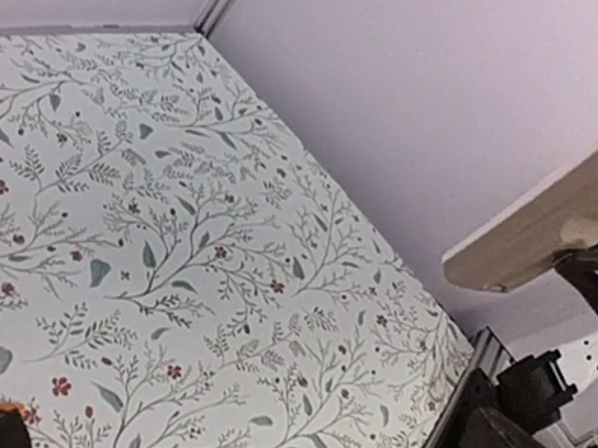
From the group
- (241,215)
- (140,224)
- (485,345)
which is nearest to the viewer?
(140,224)

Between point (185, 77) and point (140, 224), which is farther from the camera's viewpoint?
point (185, 77)

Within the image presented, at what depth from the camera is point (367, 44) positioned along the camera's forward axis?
0.783 m

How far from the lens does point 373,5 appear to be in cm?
75.8

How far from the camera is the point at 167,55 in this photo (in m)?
0.748

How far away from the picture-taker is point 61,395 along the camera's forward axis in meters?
0.354

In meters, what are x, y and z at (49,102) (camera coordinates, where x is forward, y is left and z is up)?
(0.534, 0.287, 0.138)

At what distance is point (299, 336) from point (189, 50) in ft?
1.655

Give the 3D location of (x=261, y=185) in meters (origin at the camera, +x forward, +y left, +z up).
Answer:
(0.684, 0.050, 0.051)

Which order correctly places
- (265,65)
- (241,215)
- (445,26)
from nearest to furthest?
(241,215)
(445,26)
(265,65)

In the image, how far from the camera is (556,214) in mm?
186

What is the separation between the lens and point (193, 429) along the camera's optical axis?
408mm

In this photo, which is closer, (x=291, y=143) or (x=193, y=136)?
(x=193, y=136)

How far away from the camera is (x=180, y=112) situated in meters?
0.674

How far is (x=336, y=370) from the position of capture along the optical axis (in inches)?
21.88

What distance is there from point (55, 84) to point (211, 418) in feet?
1.388

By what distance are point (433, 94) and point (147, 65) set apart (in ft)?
1.405

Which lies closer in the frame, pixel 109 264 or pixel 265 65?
pixel 109 264

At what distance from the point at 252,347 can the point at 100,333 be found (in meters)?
0.155

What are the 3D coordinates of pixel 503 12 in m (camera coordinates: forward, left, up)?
(0.661, -0.299, 0.294)

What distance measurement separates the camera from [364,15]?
77.1 cm

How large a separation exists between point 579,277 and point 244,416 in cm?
32.6

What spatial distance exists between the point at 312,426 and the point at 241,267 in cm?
18.9
